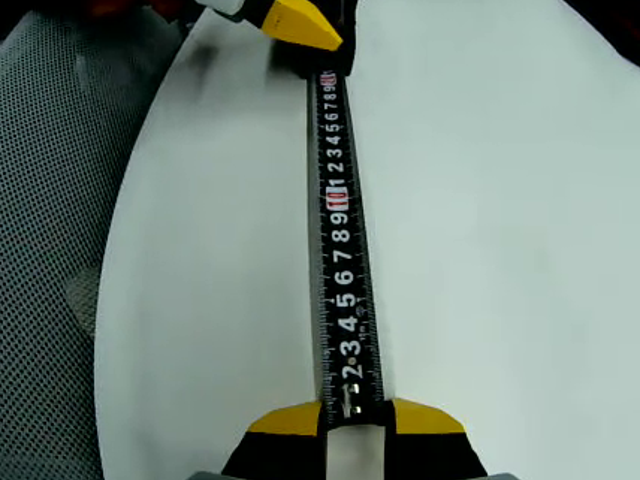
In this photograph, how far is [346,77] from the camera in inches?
7.87

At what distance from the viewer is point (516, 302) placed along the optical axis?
0.432 ft

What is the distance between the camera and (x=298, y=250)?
15.3 centimetres

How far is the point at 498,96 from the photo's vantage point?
187 millimetres

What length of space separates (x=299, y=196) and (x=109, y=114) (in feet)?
0.648

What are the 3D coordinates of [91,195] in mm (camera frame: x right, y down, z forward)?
(-174, -34, 194)

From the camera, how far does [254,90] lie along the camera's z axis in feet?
0.670

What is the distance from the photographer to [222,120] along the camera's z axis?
0.195m

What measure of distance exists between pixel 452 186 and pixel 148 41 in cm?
33.0

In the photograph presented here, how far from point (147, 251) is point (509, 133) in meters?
0.234

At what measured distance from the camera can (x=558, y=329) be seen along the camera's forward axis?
123mm

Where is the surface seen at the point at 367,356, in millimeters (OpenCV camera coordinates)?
(17, 44, 114)

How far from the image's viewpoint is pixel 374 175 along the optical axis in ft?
0.545

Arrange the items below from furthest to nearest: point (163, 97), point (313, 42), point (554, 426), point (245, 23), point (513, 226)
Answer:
point (245, 23) → point (163, 97) → point (313, 42) → point (513, 226) → point (554, 426)

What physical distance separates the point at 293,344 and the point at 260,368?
0.019 meters

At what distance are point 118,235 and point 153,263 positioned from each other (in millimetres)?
38

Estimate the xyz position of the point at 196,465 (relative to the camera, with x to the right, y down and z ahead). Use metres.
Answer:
(-0.062, 0.106, 0.114)

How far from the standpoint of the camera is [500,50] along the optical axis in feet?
0.697

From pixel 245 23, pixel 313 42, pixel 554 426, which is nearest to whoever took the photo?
pixel 554 426

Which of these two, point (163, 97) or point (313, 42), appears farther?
point (163, 97)

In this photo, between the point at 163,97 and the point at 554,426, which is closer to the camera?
the point at 554,426

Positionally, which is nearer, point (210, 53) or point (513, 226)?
point (513, 226)

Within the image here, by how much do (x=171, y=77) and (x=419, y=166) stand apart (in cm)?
22.1
